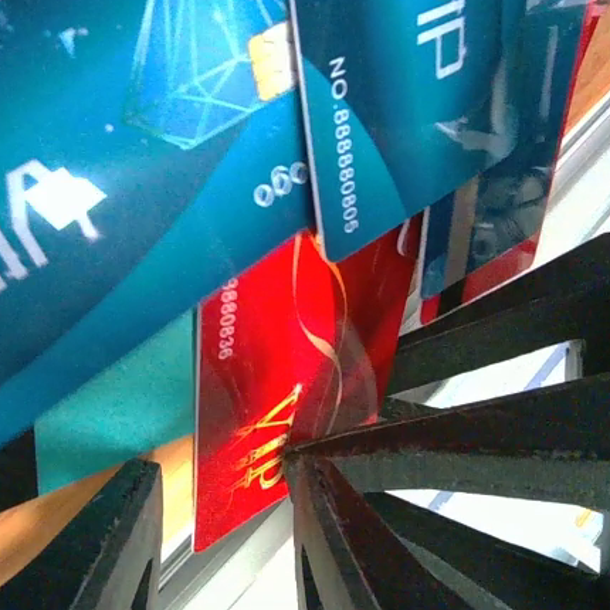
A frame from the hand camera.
three-part fingertip move to the red credit card at (300, 332):
Right by 0.5 in, up by 0.8 in and forward by 0.8 in.
